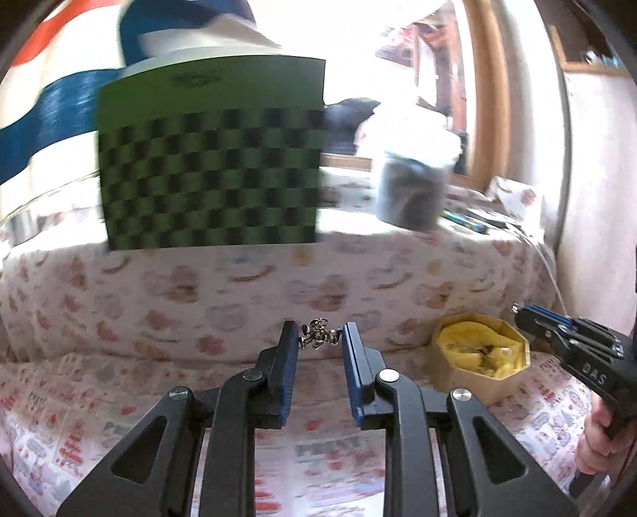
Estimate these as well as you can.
Question: Estimate how far from the lens the spot at pixel (392, 104) is. (in metres) Digits only.
Answer: 0.349

Question: Can you estimate how far the spot at pixel (413, 266) is from the spot at pixel (159, 389), in metres? Digits only.
Answer: 0.276

Question: Relative to the camera, is the spot at pixel (413, 266) nearer than the spot at pixel (293, 168)? (yes/no)
Answer: No.

